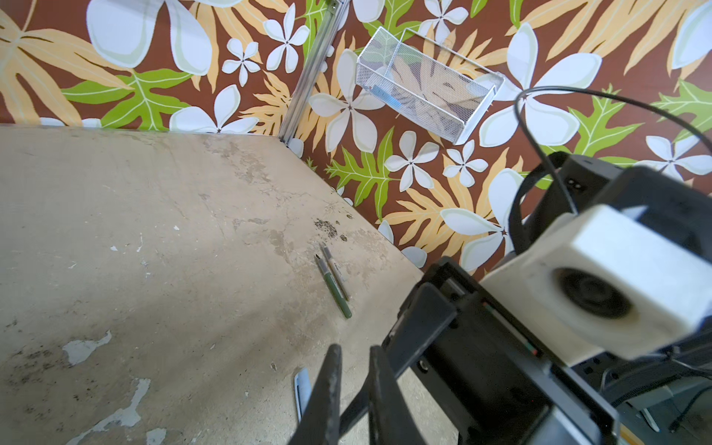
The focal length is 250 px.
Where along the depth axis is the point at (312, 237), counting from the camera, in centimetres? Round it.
About 50 cm

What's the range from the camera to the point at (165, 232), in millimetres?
About 338 mm

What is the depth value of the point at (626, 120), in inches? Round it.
About 18 in

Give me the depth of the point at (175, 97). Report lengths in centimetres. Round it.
About 50 cm

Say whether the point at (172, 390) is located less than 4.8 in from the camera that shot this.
No

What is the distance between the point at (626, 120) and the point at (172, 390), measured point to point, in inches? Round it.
About 30 in

